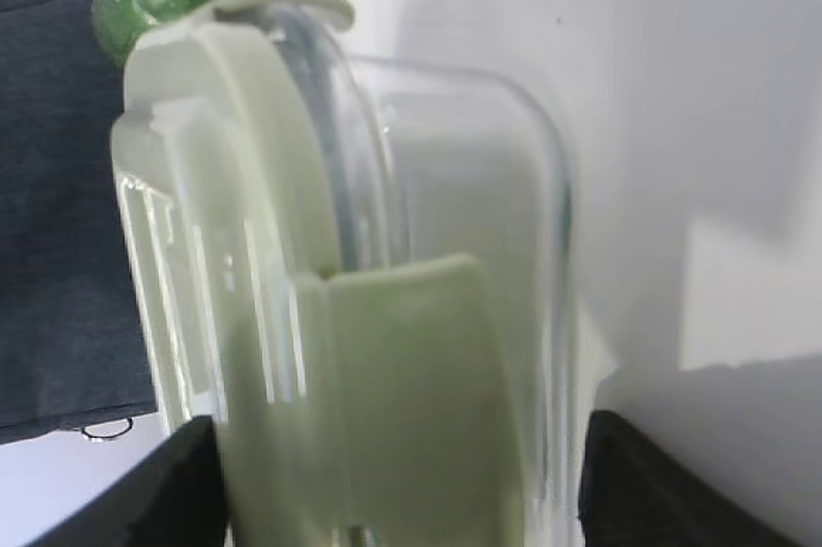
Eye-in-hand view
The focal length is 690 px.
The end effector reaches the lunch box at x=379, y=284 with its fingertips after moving 3mm left, 43mm up and 23mm back.
